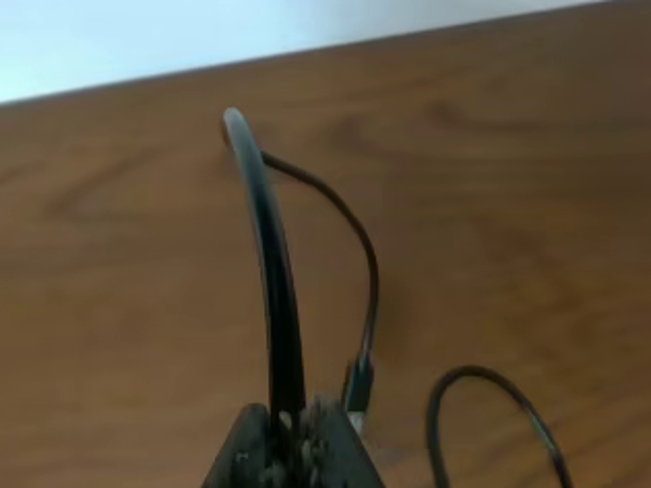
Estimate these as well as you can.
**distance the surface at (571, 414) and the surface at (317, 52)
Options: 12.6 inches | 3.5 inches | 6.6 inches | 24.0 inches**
12.6 inches

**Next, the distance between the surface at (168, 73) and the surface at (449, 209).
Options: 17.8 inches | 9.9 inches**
9.9 inches

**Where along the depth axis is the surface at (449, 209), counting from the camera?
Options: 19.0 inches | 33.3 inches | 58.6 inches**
19.0 inches

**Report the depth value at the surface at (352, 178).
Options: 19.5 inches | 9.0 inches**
19.5 inches

